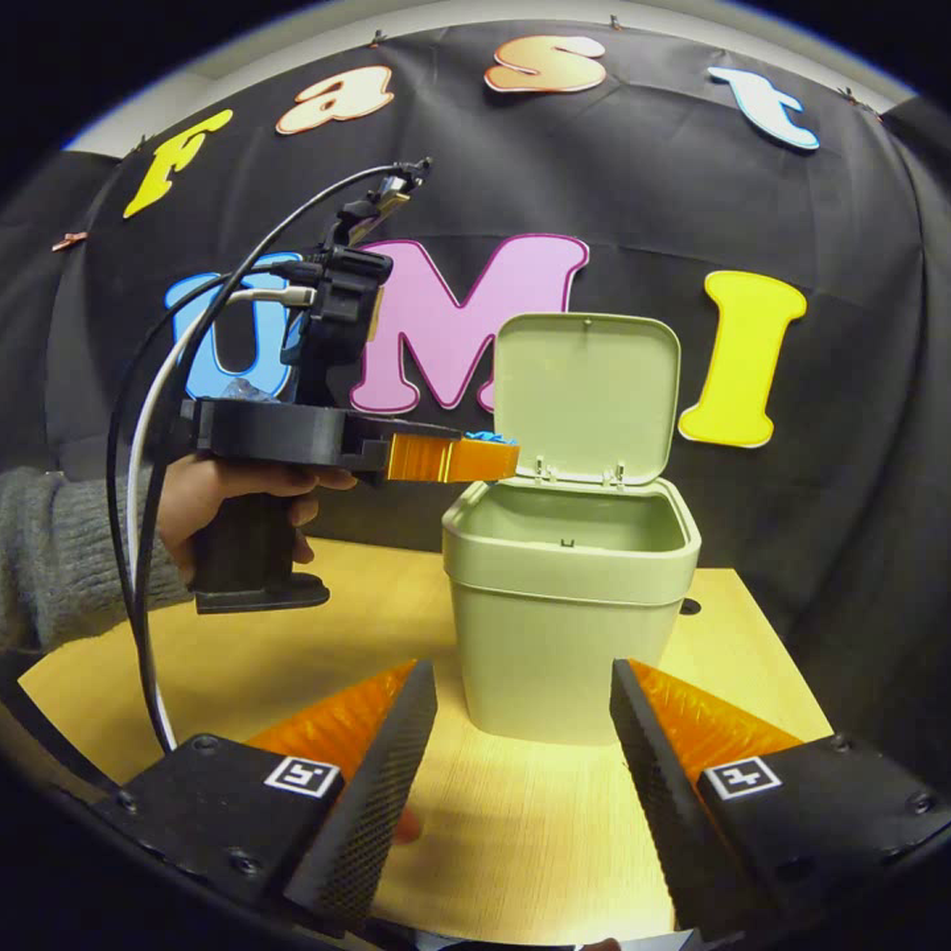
[request] I need the width of the lid. Roughly is fine.
[reply] 19 centimeters
[request] What distance is the lid from the camera at? Roughly is fine.
[reply] 42 centimeters
